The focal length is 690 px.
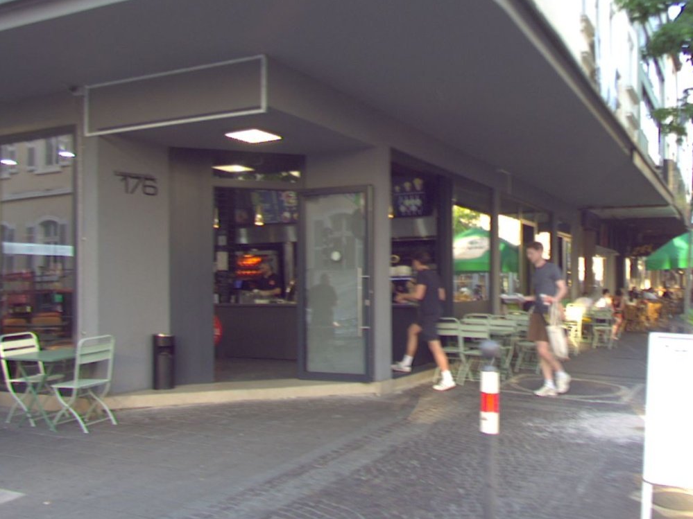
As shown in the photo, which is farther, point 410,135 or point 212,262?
point 410,135

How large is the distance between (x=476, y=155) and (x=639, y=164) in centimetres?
291

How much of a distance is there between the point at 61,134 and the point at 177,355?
8.86ft

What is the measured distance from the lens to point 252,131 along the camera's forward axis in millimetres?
7525

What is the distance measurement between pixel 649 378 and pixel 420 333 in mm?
3927

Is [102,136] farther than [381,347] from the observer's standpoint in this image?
No

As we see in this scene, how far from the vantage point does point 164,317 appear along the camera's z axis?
8424 mm

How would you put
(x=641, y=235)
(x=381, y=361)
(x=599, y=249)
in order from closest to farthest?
(x=381, y=361), (x=599, y=249), (x=641, y=235)

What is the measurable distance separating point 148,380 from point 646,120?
677 centimetres

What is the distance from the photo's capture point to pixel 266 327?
37.7 feet

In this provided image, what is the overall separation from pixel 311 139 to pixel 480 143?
3.23m

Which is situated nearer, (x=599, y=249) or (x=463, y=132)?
(x=463, y=132)

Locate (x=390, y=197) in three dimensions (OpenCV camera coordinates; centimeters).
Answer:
(56, -75, 866)

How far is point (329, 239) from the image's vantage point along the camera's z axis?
8736 mm

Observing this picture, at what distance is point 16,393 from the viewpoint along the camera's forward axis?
8.18 m

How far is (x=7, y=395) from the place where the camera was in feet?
27.4

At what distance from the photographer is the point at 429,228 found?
11.7 meters

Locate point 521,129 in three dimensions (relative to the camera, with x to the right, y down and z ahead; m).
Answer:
(2.41, -1.73, 9.38)

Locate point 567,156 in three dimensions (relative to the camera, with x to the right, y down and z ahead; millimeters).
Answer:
(3618, -1648, 11065)

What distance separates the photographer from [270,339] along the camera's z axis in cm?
1146

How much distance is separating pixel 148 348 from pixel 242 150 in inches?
100

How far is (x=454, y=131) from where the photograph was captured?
9550 mm

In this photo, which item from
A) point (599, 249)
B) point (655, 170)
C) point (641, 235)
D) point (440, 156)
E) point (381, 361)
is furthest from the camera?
point (641, 235)
